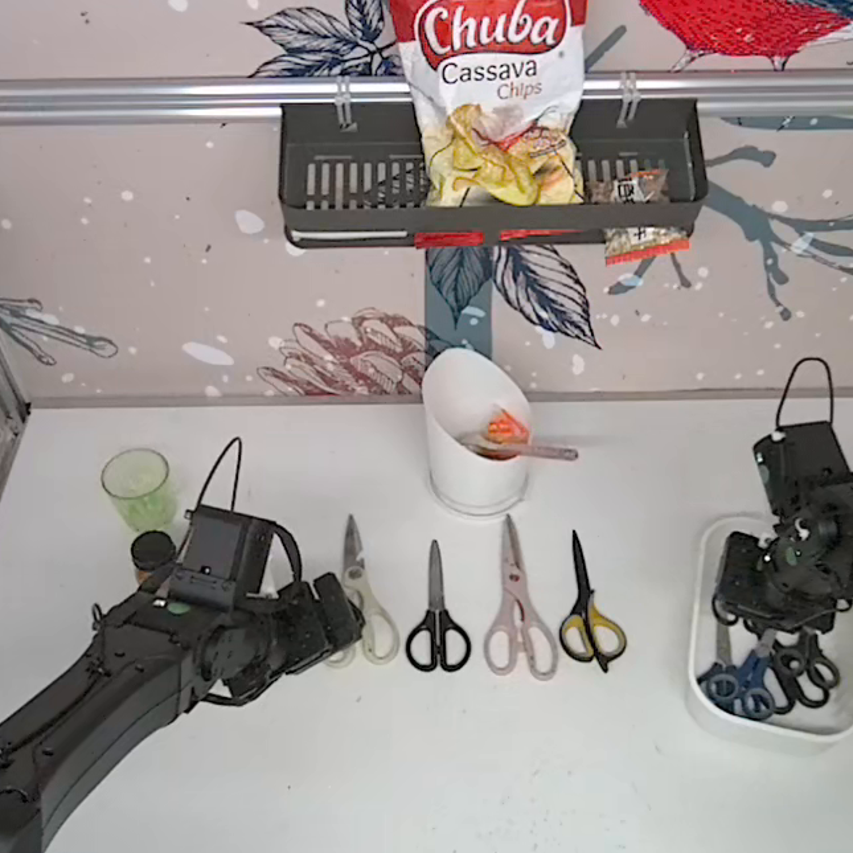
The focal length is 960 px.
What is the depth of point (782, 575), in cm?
78.0
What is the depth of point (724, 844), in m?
0.880
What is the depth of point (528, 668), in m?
0.987
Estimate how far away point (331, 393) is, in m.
1.267
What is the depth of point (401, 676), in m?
0.991
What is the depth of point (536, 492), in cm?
112.9
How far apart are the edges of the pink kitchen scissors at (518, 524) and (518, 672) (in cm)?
17.5
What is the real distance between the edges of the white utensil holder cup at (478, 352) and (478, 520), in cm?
19.2
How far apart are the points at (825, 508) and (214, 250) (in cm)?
75.5
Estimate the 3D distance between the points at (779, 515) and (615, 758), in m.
0.295
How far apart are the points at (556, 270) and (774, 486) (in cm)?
48.1
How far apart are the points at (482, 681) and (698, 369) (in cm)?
53.9
